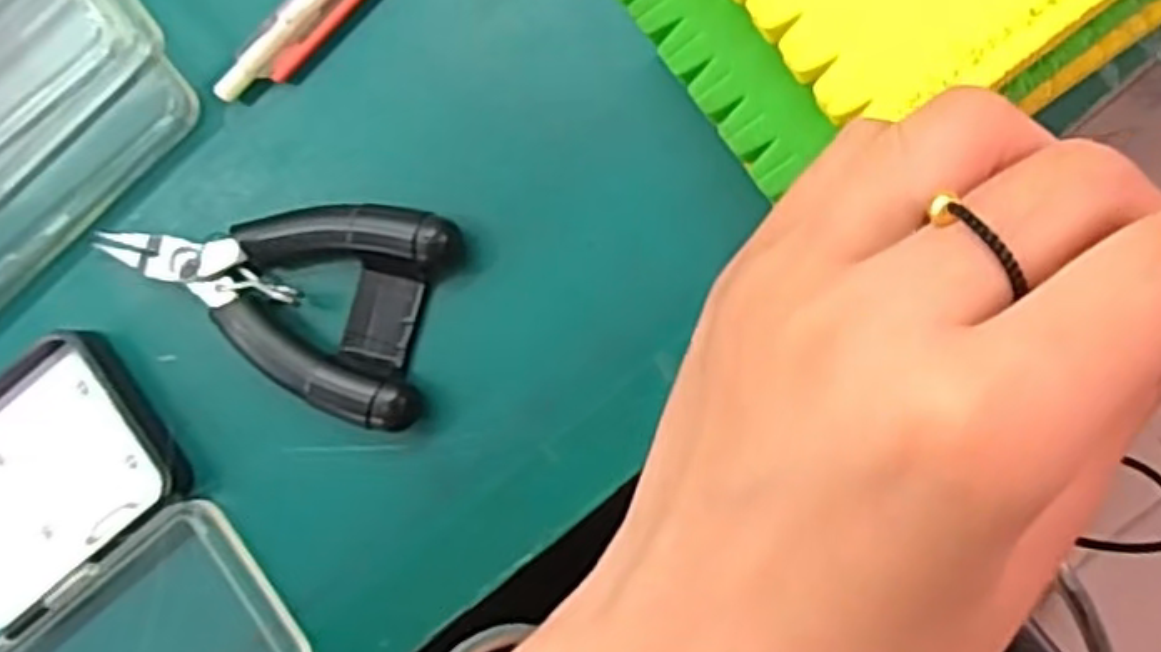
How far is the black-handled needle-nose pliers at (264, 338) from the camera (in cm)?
26.6
